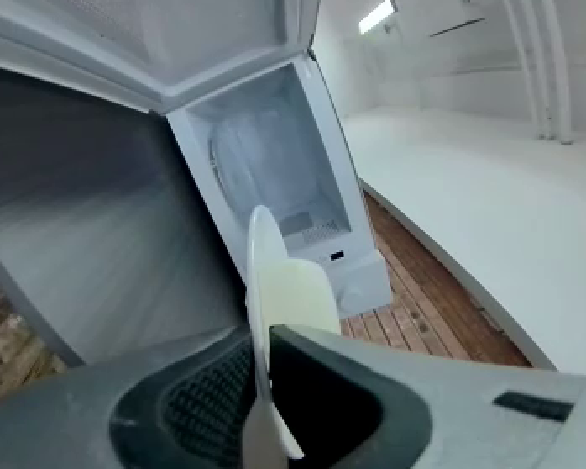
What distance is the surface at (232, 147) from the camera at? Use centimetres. 56.6 cm
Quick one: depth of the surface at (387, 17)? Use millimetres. 2628 mm
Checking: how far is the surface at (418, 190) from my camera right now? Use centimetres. 153.6 cm
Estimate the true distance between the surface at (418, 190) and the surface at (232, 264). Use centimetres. 143.2 cm
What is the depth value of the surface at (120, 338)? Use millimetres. 167 mm
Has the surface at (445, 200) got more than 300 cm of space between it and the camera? No
